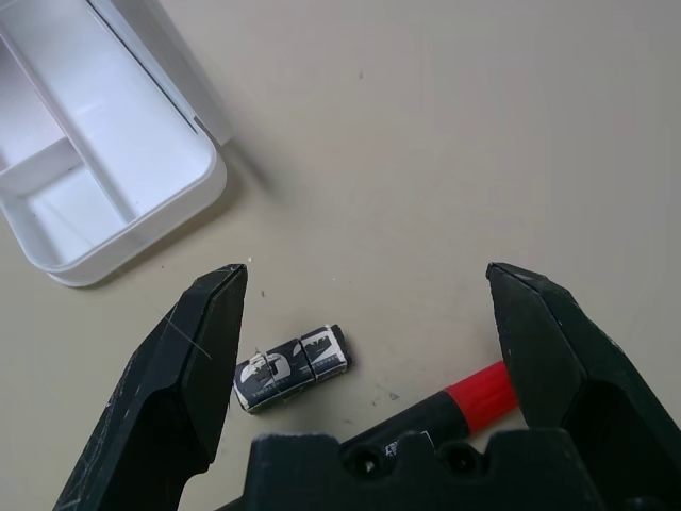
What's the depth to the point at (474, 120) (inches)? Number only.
8.6

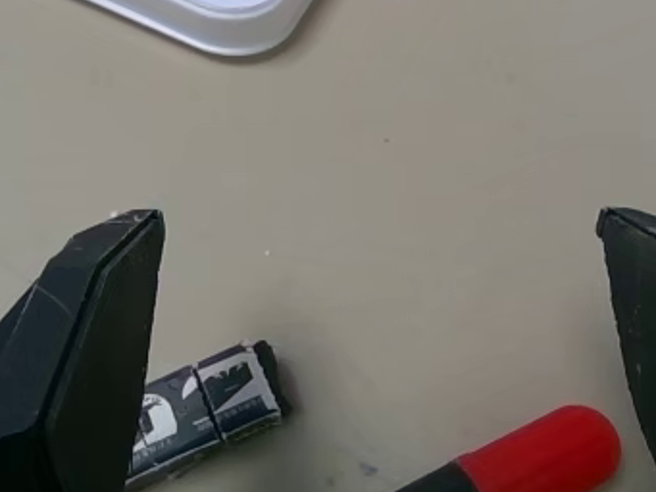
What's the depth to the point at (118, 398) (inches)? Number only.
3.9

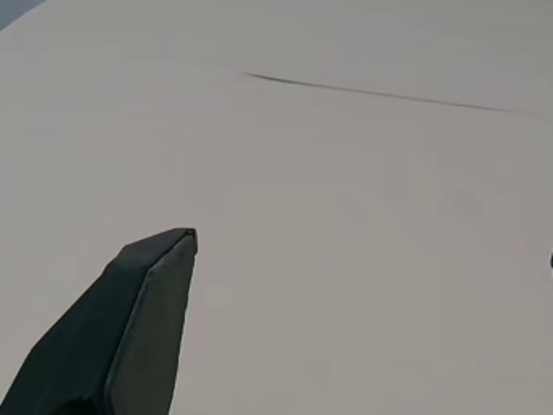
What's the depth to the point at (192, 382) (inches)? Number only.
8.6

